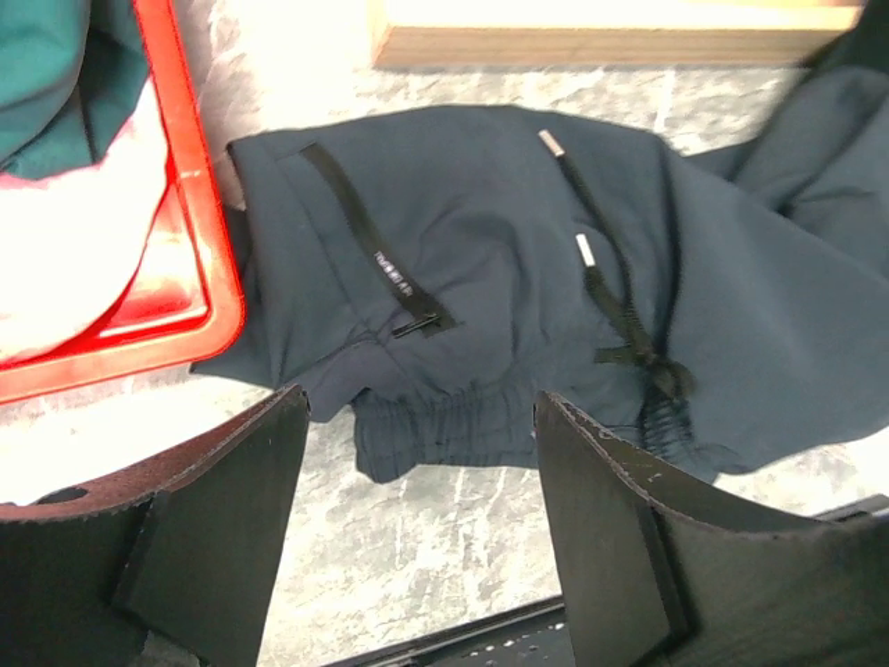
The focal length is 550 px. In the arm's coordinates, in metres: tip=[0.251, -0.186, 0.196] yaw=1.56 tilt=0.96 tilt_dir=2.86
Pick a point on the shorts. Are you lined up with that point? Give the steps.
Shorts: pixel (486, 250)
Spot straight below the gripper: (355, 383)
Error right in the image ≈ 0.072 m
Error up in the image ≈ 0.067 m
Image right, in the arm's axes = (cos(yaw), sin(yaw)) = (cos(1.56), sin(1.56)) = (0.011, 1.000)
Image up, in the arm's axes = (-sin(yaw), cos(yaw)) = (-1.000, 0.011)
Move = error right × image right + error up × image up = 0.072 × (0.011, 1.000) + 0.067 × (-1.000, 0.011) = (-0.066, 0.073) m
Target = tip + move = (0.251, -0.186) + (-0.066, 0.073) = (0.185, -0.113) m
Distance to move = √((-0.066)² + 0.073²) = 0.098 m
Lined up (within 0.02 m)? 0.098 ≥ 0.02, so no
